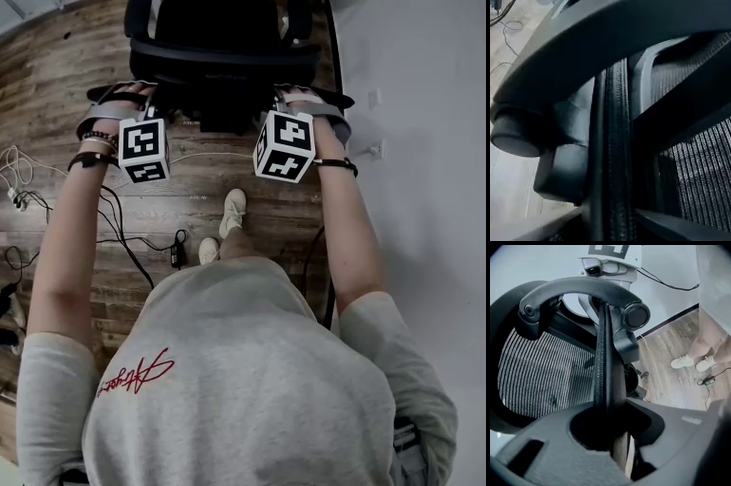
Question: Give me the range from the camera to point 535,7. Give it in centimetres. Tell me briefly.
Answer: About 175 centimeters.

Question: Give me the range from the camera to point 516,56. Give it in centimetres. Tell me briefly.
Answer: About 128 centimeters.

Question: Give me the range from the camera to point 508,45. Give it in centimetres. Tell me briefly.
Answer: About 127 centimeters.

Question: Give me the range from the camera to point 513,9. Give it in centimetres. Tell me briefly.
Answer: About 150 centimeters.

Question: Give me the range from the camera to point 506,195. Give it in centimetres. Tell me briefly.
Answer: About 81 centimeters.

